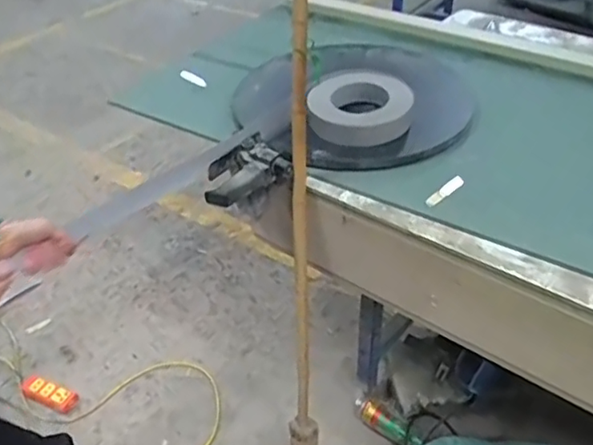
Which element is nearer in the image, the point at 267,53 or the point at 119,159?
the point at 267,53

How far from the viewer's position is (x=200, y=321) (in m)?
1.81

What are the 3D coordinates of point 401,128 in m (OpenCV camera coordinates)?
(0.192, -0.171, 1.079)

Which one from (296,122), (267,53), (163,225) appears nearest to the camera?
(296,122)

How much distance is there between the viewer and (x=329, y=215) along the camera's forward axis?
1.04m

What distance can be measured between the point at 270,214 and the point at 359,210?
0.22 metres

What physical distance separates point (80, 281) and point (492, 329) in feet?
4.71

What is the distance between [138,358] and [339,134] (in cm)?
99.0

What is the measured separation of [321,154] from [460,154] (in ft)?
0.93

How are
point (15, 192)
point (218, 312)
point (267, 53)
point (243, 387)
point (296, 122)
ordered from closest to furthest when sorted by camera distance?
point (296, 122) → point (267, 53) → point (243, 387) → point (218, 312) → point (15, 192)

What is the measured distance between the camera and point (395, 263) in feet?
3.28

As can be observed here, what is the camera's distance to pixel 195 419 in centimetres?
153.0

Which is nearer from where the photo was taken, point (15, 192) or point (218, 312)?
point (218, 312)

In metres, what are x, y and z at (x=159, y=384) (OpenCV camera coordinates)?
(-0.375, 0.445, 1.626)

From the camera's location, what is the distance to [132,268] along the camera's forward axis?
2002 mm

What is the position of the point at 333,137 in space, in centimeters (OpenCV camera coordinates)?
(6.9, -15.9, 110.5)

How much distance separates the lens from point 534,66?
4.542 feet

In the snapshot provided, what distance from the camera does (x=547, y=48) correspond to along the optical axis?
4.778ft

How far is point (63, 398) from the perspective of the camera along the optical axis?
157.4 centimetres

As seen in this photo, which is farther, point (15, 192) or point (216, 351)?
point (15, 192)

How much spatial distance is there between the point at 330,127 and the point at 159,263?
43.22 inches

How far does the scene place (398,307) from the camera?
3.445 ft

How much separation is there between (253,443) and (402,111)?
913 millimetres
